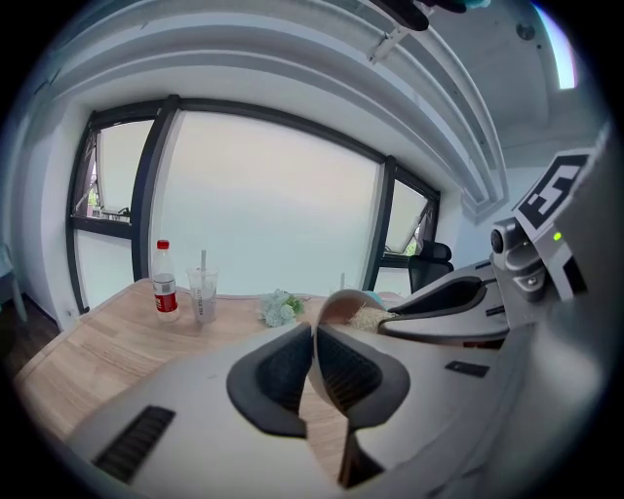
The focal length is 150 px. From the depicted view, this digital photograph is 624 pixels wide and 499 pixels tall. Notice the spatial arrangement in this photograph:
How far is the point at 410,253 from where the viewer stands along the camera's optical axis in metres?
1.638

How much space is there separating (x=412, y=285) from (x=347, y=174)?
3.158 feet

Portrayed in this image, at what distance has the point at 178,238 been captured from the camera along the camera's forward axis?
706 millimetres

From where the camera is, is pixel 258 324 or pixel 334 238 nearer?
pixel 258 324

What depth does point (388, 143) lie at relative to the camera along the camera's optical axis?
862 mm

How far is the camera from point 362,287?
3.889ft

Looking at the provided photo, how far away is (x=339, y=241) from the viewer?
107.6cm

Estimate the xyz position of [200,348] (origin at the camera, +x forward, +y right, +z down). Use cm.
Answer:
(25.2, -25.4, 23.8)

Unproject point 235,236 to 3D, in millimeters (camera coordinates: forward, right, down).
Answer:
(824, -447, -59)

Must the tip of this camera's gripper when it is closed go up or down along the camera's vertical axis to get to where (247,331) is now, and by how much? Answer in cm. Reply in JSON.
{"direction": "down", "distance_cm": 18.7}

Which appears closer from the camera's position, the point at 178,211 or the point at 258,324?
the point at 258,324

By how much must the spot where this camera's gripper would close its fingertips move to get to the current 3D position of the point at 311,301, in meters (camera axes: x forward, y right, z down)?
(0.510, -0.002, 0.191)

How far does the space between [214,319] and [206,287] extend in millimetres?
111

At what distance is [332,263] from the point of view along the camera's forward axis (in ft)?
3.557

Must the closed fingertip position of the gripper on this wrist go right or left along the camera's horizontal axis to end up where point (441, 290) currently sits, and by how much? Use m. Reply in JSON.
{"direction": "right", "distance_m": 0.118}

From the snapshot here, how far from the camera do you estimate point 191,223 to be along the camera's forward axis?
0.722 meters

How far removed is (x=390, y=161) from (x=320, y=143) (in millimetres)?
604

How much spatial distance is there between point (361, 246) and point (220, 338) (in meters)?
1.092

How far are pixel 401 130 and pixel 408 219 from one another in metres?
1.014

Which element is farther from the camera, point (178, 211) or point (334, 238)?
point (334, 238)

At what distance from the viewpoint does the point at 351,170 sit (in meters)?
1.019

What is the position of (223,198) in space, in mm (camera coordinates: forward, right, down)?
(767, -505, -280)

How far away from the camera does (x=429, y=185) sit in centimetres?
129.5

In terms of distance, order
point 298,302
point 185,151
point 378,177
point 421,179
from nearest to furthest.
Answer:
1. point 298,302
2. point 185,151
3. point 378,177
4. point 421,179

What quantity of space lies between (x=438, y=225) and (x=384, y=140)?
3.956 feet

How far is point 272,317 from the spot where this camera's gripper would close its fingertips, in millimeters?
349

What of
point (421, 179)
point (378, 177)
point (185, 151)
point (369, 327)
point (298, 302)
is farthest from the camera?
point (421, 179)
